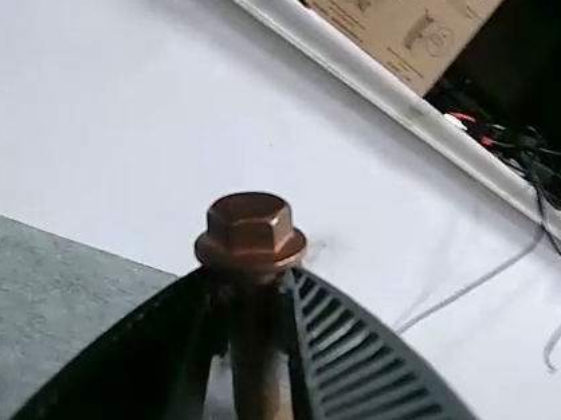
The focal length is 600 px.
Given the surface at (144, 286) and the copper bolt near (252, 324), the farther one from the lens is the surface at (144, 286).
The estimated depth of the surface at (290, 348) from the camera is 10.7cm.
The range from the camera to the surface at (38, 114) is 44.2cm.
